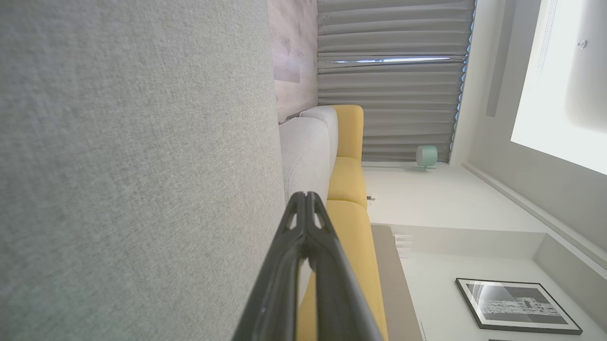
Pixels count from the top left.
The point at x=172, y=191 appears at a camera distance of 0.15 meters.
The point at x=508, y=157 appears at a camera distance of 2.60 meters.
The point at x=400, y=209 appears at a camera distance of 2.22 meters.
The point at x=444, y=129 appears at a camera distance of 3.35 meters.
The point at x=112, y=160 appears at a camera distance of 0.11 meters.
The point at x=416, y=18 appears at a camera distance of 2.95 meters.
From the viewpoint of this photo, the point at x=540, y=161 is 2.16 meters away.
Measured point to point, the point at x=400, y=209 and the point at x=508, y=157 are 1.58 meters apart.
